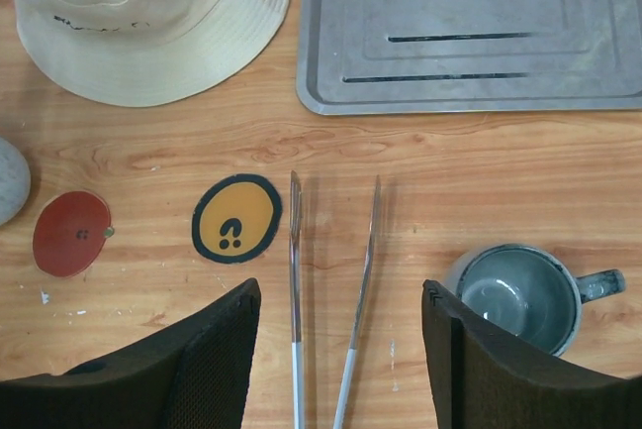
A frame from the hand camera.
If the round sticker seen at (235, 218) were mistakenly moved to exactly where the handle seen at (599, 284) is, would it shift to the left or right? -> right
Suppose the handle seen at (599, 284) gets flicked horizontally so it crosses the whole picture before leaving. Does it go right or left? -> left
